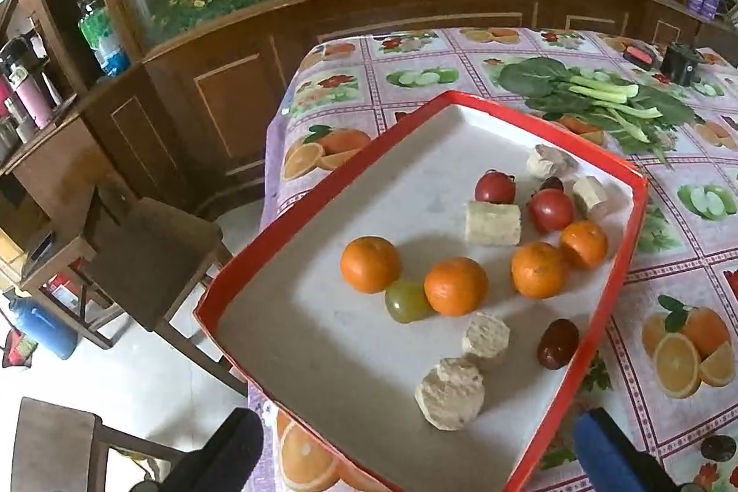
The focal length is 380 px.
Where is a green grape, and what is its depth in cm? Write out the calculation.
Pixel: (408, 304)
Edges: (397, 279), (414, 321)
Size in pixels = sqrt((414 - 397)^2 + (321 - 279)^2) = 45 px
Real size: about 2.5 cm
Depth = focal length * real size / size in pixels = 380 * 2.5 / 45 = 21.1 cm
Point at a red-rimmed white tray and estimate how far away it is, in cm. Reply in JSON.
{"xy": [323, 348], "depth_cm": 21.4}
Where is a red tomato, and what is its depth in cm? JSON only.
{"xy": [550, 207], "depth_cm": 23.8}
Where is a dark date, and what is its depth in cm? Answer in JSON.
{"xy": [557, 345], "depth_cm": 19.8}
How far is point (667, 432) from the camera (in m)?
0.189
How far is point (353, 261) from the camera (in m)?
0.209
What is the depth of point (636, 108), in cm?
35.1
